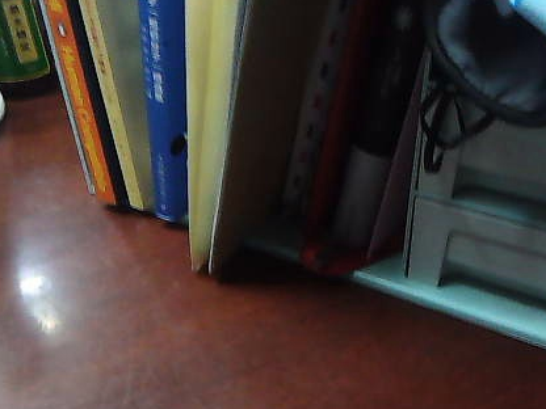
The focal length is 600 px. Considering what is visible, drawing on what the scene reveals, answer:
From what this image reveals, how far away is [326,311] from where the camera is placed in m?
0.334

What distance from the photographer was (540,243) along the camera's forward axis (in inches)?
11.31

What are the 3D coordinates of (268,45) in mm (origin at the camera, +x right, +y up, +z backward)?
(-2, 72, -277)

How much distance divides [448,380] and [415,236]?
0.258ft

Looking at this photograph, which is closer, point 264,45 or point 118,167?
point 264,45

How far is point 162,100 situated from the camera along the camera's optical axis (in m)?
0.351

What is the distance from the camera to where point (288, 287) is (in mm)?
352

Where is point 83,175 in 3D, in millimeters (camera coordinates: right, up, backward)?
(-144, 22, -470)

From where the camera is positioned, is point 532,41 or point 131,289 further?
point 131,289

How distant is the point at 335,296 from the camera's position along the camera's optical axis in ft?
1.128

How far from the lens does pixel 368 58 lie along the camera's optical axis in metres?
0.297

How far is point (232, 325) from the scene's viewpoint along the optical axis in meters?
0.330

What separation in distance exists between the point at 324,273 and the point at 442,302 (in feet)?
0.232

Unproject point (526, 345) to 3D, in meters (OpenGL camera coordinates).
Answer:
(0.135, -0.075, -0.307)

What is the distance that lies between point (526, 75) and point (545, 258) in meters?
0.098

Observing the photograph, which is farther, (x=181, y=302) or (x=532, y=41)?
(x=181, y=302)

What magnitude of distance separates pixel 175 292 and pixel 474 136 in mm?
190

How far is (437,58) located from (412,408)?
0.162 m

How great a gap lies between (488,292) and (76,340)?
228mm

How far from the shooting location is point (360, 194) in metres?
0.336

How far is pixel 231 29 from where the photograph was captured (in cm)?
25.8
